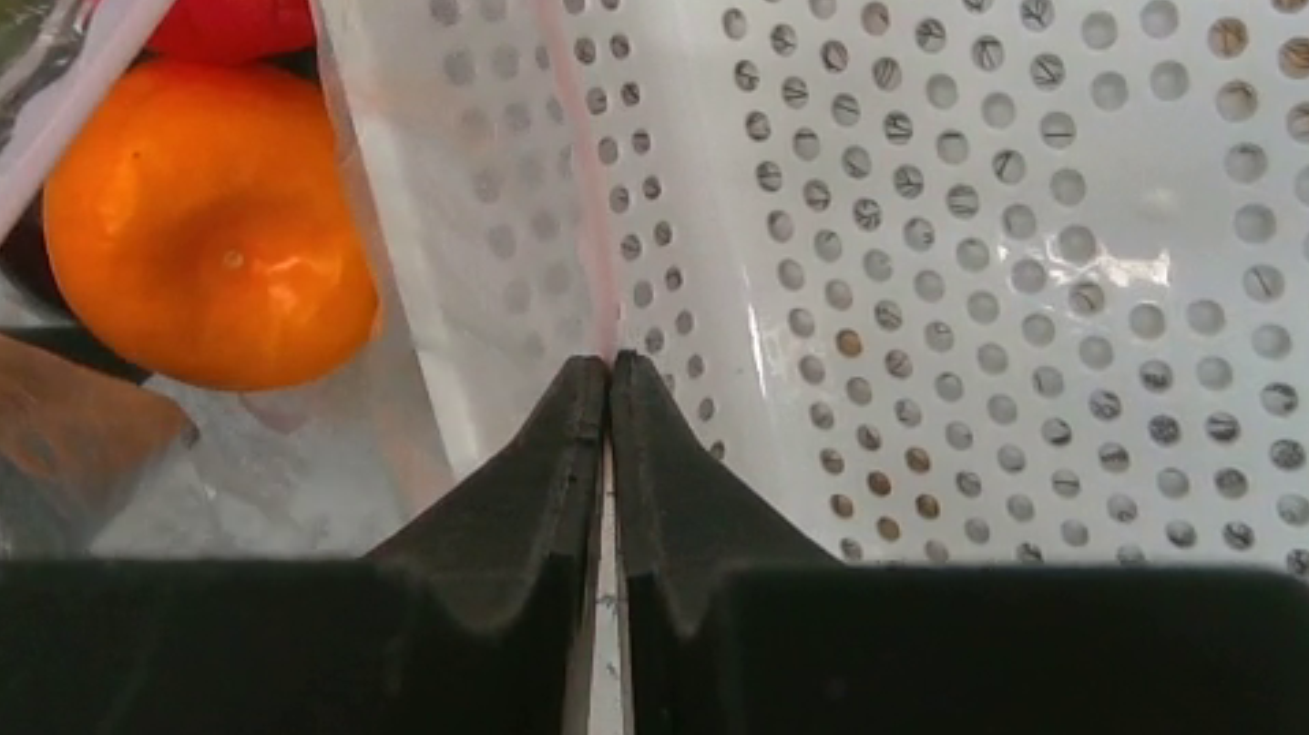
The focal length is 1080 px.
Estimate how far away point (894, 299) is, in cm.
24.2
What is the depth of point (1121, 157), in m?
0.211
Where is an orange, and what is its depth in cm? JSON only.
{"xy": [200, 230], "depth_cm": 23.8}
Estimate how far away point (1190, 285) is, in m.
0.212
